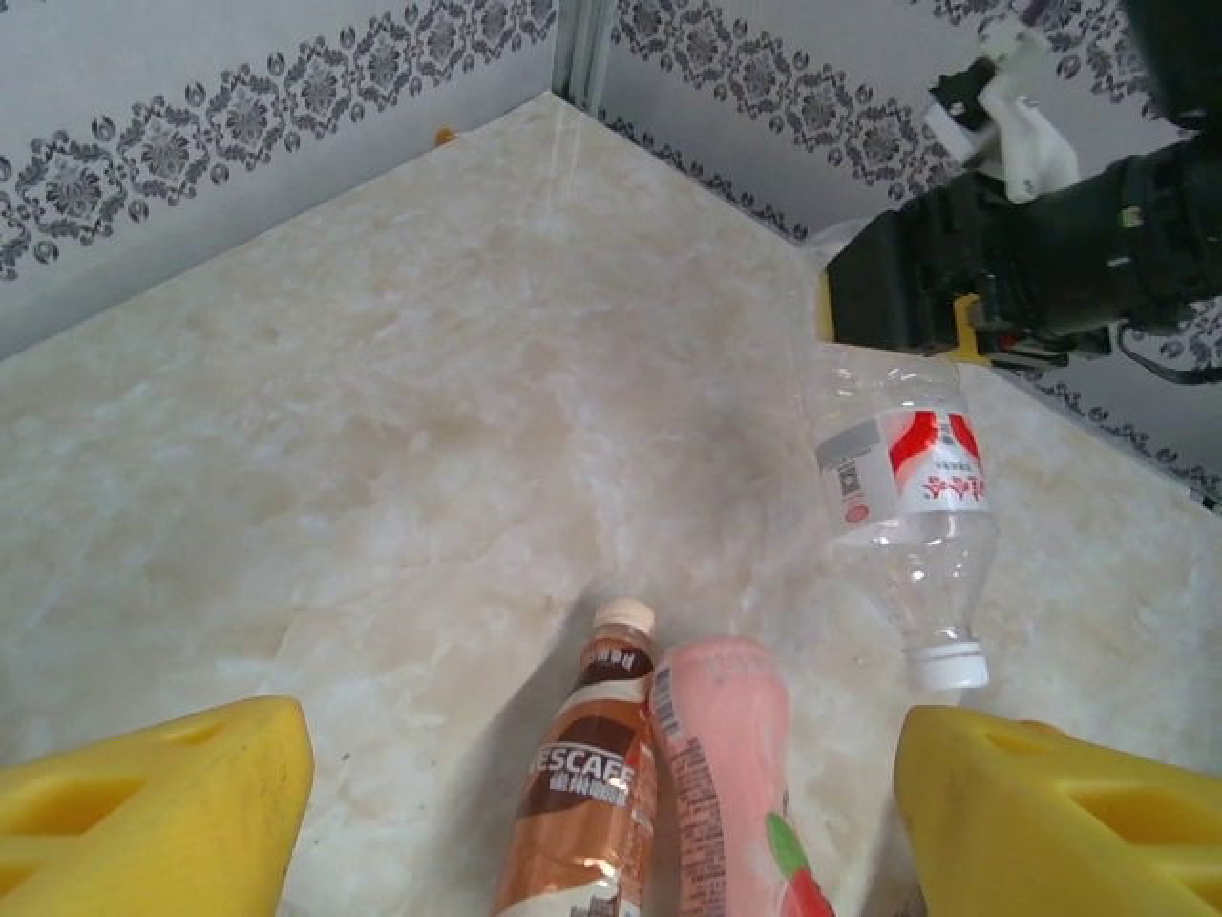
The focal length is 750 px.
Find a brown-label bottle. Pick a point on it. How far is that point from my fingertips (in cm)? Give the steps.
Where the fingertips would meet: at (604, 739), depth ≈ 9.4 cm
Brown-label bottle: at (589, 774), depth ≈ 31.1 cm
Ahead = object depth - fingertip depth = 31.1 - 9.4 = 21.7 cm
Right of the fingertips ≈ -0.5 cm
Down from the fingertips ≈ 9.4 cm
Distance = √(ahead² + right² + down²) = √(21.7² + (-0.5)² + 9.4²) = 23.7 cm
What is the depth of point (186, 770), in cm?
7.1
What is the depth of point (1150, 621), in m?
0.468
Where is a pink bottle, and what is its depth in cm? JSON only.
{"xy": [730, 765], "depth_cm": 31.4}
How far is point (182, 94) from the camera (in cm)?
45.4
